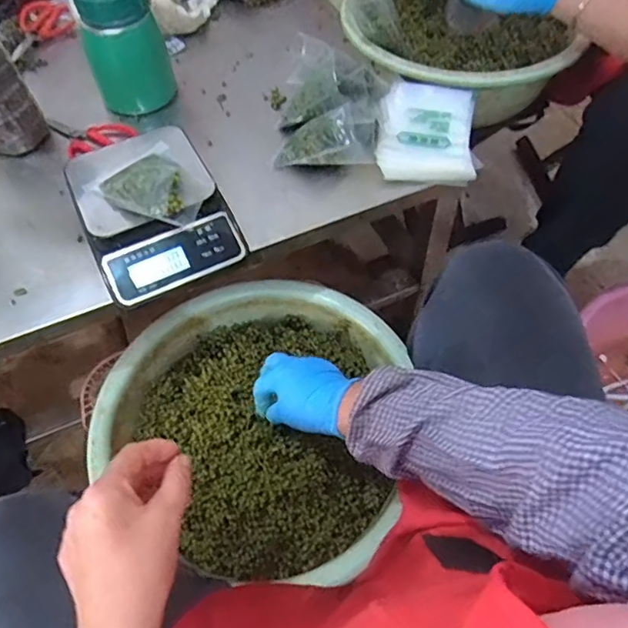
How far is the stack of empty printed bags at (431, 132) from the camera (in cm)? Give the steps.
Opposite edges: (425, 84), (425, 183)
True span ≈ 12.3 cm
Apparent span = 183 - 84 = 99 px
Focal length ≈ 550 px
Depth = focal length * true span / apparent span = 550 * 12.3 / 99 = 68.3 cm
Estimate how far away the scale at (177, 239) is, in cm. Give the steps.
Opposite edges: (121, 140), (183, 285)
True span ≈ 17.8 cm
Apparent span = sqrt((183 - 121)^2 + (285 - 140)^2) = 158 px
Depth = focal length * true span / apparent span = 550 * 17.8 / 158 = 62.0 cm
